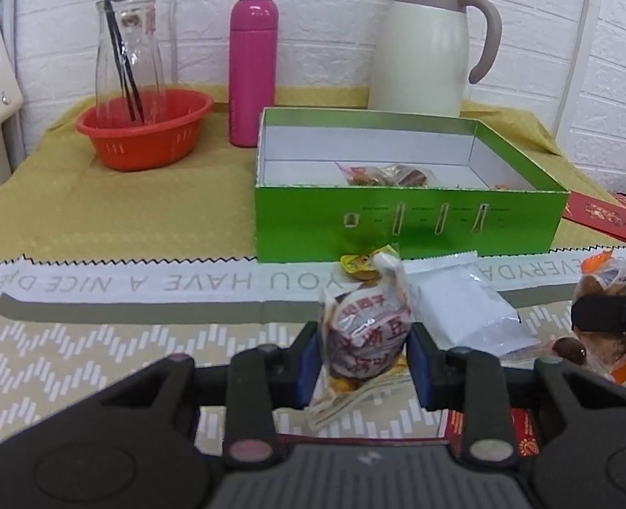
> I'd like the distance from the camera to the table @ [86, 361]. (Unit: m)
0.234m
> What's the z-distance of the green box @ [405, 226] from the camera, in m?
0.315m
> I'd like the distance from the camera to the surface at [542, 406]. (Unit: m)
0.077m
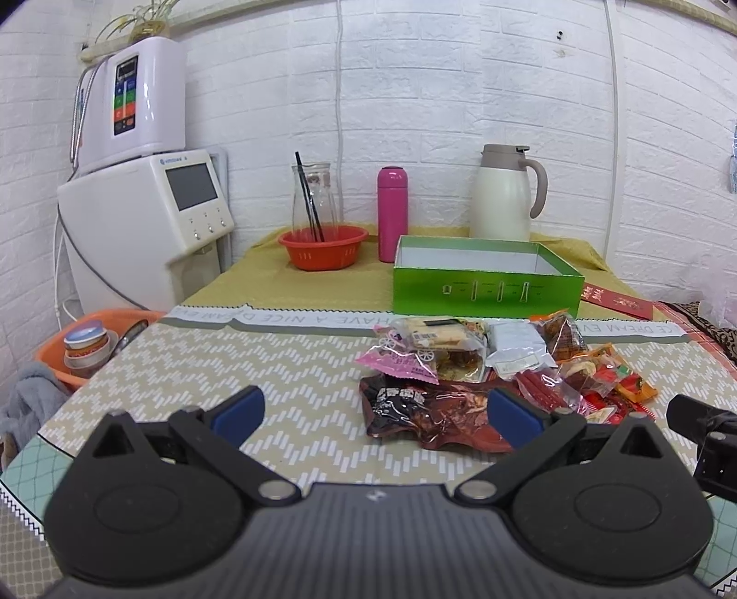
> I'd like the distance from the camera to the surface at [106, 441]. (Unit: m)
0.065m
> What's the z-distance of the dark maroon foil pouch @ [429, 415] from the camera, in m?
0.268m
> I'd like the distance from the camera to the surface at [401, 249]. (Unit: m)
0.638m
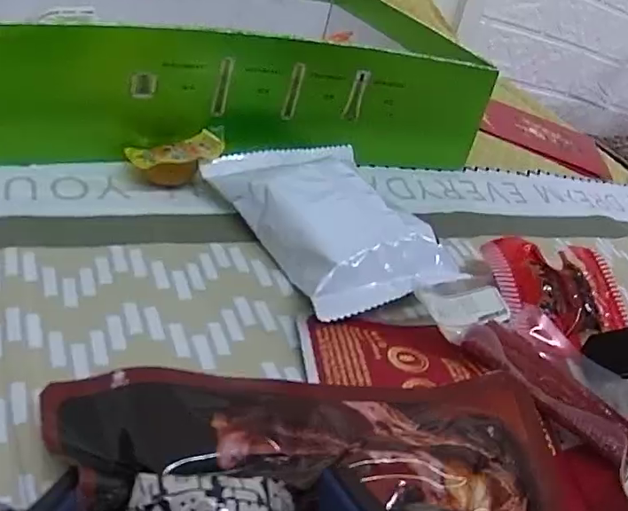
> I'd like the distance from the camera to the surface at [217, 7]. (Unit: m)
0.474m
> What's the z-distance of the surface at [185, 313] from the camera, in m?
0.223m
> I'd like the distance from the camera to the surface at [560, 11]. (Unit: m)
0.794m
